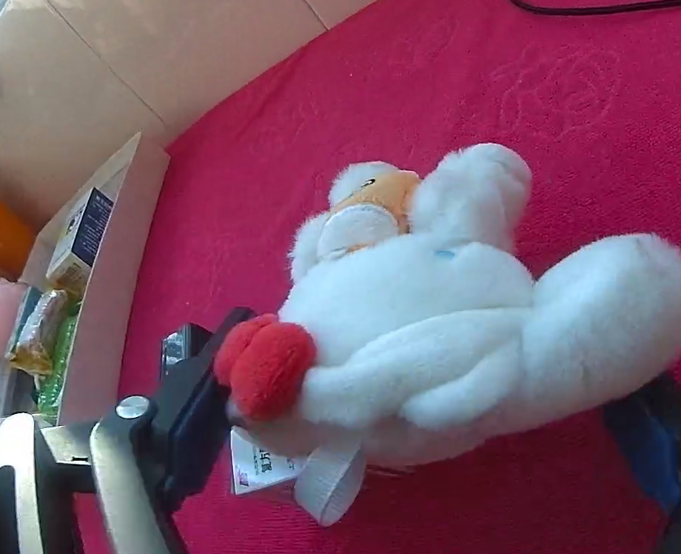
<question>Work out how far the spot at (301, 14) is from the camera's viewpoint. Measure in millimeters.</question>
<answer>I'd say 345 millimeters.</answer>
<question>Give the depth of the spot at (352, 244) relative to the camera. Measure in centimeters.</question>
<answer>Close to 10.2 centimeters.</answer>
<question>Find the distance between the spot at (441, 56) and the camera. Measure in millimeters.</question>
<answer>I'd estimate 230 millimeters.</answer>
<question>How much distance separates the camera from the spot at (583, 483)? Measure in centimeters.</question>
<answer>The spot at (583, 483) sits about 10.0 centimeters away.</answer>
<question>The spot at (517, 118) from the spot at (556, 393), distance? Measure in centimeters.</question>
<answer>Close to 14.1 centimeters.</answer>
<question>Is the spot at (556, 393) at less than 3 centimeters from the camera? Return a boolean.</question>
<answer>False</answer>
